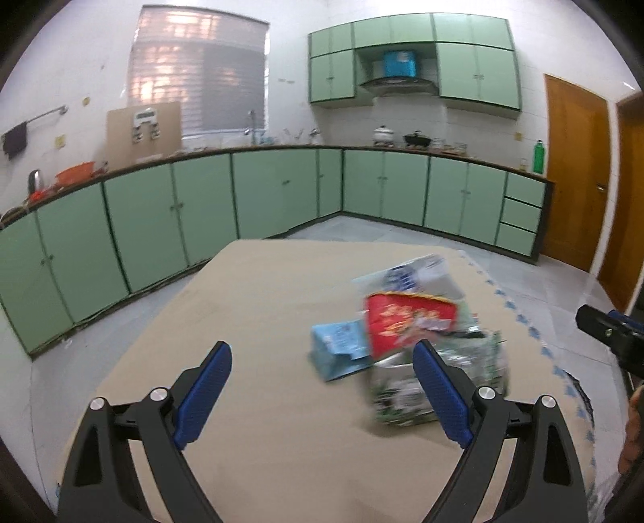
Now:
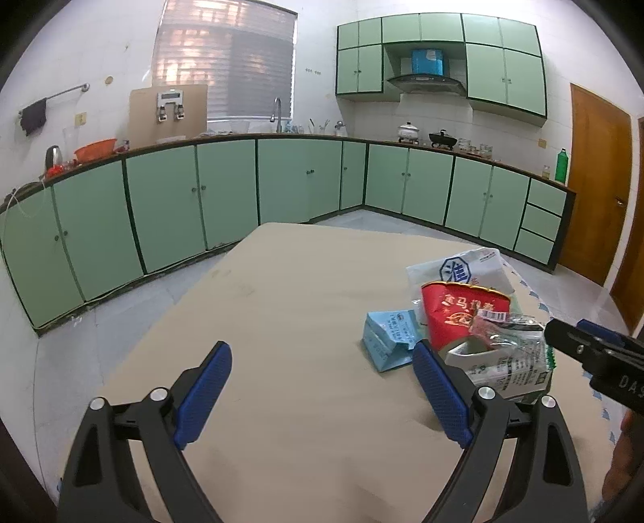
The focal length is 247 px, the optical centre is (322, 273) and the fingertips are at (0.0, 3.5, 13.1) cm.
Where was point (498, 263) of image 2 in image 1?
[446, 269]
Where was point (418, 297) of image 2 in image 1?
[363, 308]
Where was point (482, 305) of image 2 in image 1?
[426, 313]
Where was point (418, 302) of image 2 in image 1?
[364, 313]
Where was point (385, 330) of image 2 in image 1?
[331, 342]
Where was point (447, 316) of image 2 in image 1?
[386, 327]
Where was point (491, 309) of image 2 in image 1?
[435, 317]
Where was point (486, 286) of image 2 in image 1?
[432, 293]
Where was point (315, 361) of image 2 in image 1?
[267, 372]
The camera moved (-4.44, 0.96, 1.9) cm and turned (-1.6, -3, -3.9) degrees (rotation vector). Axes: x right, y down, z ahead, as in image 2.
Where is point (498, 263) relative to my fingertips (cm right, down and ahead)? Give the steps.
Match in image 1: (446, 269)
Lens distortion: too large to triangulate
Estimated depth ≈ 21.9 cm
Right of the camera ≈ 19.2 cm
Down from the camera ≈ -1.1 cm
From the fingertips = (right, down, depth) - fingertips = (19.2, -1.1, 21.9) - (0.0, 3.5, 13.1) = (19.2, -4.6, 8.8) cm
Between the fingers? no
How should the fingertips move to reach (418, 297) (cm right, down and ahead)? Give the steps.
Match in image 1: (363, 308)
Lens distortion: too large to triangulate
Estimated depth ≈ 24.3 cm
Right of the camera ≈ 10.0 cm
Down from the camera ≈ 2.5 cm
From the fingertips = (right, down, depth) - fingertips = (10.0, 2.5, 24.3) - (0.0, 3.5, 13.1) = (10.0, -1.0, 11.2) cm
Between the fingers? no
